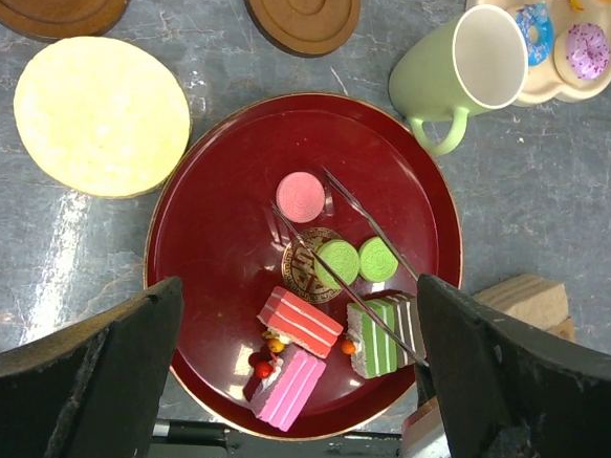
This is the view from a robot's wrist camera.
If a spotlight sweeping sideways lit the yellow disc first and then the green mug, which way was it moving, left or right? -> right
Does nudging the yellow disc toward the right edge of the picture mean closing in on the green mug sideways? -> yes
